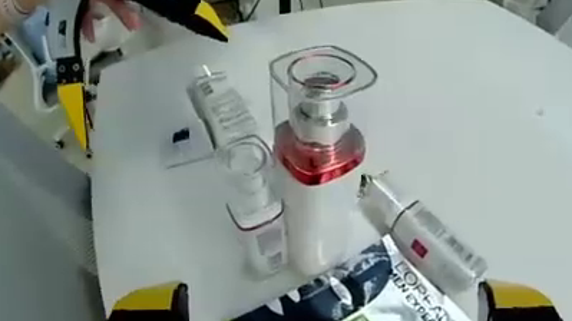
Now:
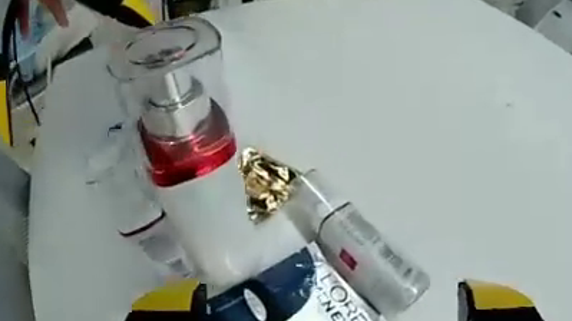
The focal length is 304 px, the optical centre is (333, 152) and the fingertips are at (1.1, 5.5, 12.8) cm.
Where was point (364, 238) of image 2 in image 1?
[432, 231]
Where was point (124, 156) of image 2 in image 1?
[194, 160]
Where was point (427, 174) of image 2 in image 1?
[475, 176]
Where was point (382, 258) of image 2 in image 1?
[447, 247]
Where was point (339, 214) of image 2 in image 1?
[410, 211]
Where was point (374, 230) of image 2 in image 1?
[440, 223]
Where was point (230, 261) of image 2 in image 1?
[321, 253]
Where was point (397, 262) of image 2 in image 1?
[460, 250]
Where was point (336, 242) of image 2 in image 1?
[408, 235]
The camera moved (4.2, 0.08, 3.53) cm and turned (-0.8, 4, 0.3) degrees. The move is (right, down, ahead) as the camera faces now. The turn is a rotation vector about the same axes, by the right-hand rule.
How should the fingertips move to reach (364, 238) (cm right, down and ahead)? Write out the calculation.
Match in image 1: (432, 231)
Lens distortion: too large to triangulate
Estimated depth ~ 19.2 cm
Right of the camera ~ 2.0 cm
Down from the camera ~ 5.6 cm
Offset = (right, down, depth) - fingertips = (2.0, 5.6, 19.2) - (1.1, 5.5, 12.8) = (0.9, 0.1, 6.4) cm
Between the fingers? no
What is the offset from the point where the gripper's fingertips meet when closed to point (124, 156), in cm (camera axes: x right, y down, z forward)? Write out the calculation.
Match in image 1: (194, 160)
Lens distortion: too large to triangulate
Estimated depth ~ 24.7 cm
Right of the camera ~ -20.5 cm
Down from the camera ~ 0.4 cm
Offset = (right, down, depth) - fingertips = (-20.5, 0.4, 24.7) - (1.1, 5.5, 12.8) = (-21.6, -5.1, 11.9) cm
Between the fingers? no
